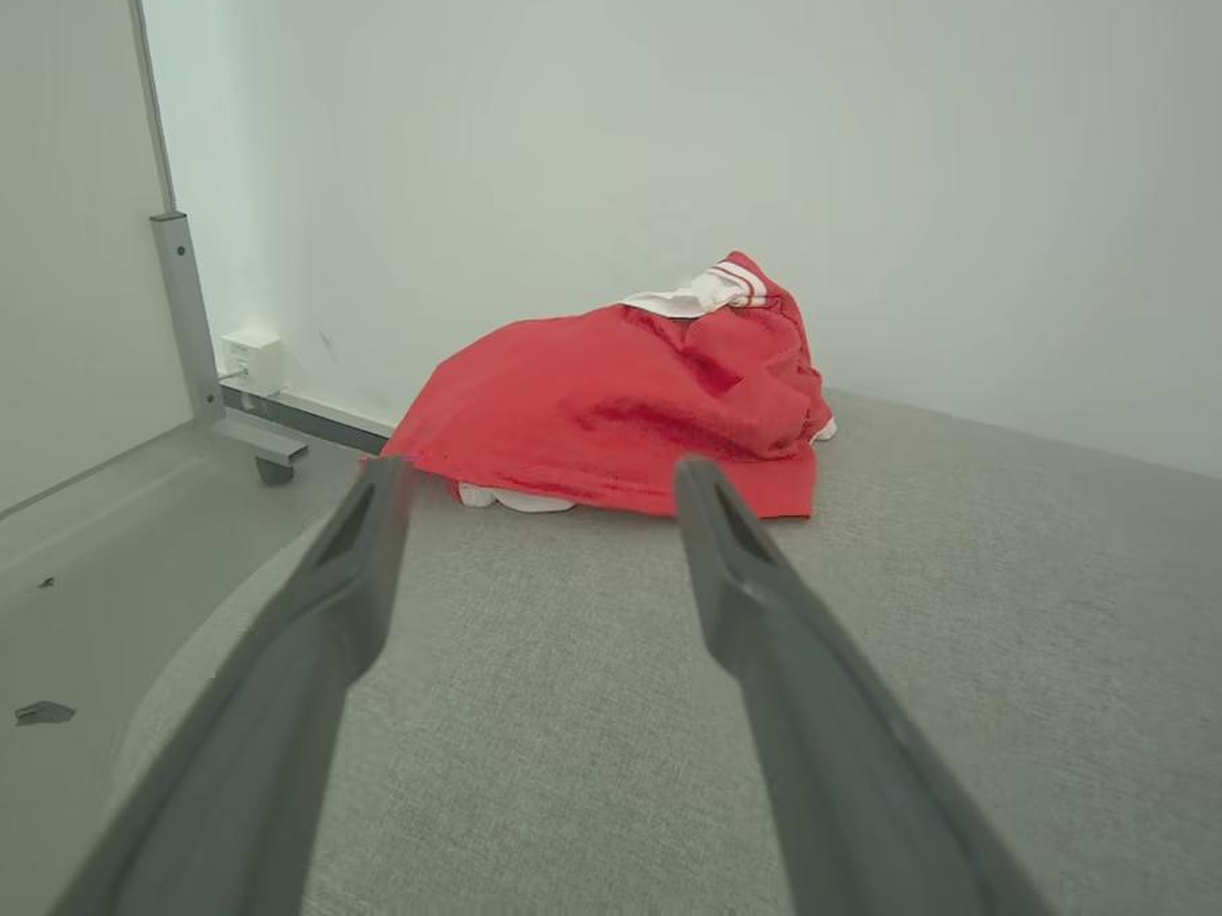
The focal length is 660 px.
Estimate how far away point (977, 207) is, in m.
0.594
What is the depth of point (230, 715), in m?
0.065
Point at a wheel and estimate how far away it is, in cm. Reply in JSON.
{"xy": [275, 474], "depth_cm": 99.9}
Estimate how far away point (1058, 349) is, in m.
0.608
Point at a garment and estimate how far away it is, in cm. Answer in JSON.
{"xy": [563, 413], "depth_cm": 34.8}
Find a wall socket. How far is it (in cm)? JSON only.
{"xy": [251, 345], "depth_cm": 102.7}
